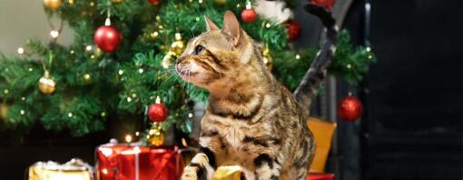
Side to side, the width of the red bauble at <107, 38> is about 0.06 m.
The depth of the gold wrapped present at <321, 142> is 2.37 m.
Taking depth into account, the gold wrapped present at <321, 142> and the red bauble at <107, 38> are 0.59 m apart.
